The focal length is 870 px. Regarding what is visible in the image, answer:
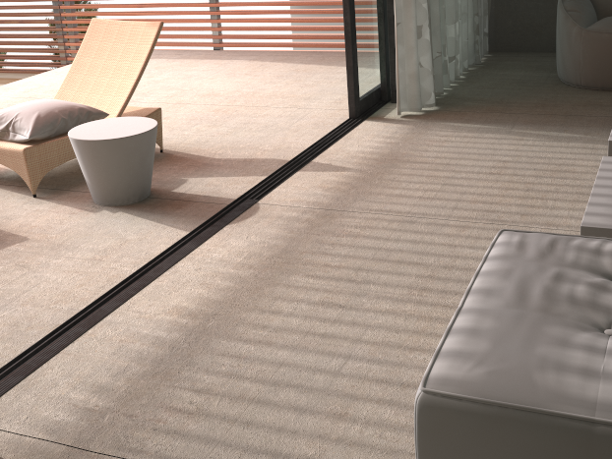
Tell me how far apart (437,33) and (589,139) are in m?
1.54

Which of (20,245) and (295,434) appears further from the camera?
(20,245)

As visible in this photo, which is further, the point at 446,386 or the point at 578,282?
the point at 578,282

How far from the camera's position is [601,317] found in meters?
2.34

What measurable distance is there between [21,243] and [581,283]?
9.14 feet

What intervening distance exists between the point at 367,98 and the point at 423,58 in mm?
497

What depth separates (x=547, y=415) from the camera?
1996 mm

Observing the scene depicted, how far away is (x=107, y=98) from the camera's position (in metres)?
5.37

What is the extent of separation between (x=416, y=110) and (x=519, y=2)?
236 cm

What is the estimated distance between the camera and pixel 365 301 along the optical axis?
3.38 m

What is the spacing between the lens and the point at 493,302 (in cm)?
243

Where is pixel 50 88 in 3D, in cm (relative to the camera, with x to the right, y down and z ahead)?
(-230, -126, 775)

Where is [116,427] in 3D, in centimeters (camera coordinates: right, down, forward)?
(-57, 59, 272)

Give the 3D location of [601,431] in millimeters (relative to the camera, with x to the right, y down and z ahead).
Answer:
(642, 435, 1949)

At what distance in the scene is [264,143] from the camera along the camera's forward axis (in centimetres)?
561

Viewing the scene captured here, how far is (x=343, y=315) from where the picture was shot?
3281mm

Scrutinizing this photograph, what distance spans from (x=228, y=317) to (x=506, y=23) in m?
5.36

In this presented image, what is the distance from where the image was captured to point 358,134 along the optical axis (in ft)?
18.3

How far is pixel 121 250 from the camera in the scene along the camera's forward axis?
4.08m

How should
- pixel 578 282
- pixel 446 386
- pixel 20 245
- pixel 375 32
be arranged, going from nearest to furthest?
pixel 446 386 → pixel 578 282 → pixel 20 245 → pixel 375 32

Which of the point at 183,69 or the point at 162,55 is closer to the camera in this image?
the point at 183,69

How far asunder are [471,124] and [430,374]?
3.69 meters

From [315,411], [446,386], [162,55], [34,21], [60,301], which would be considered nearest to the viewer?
[446,386]
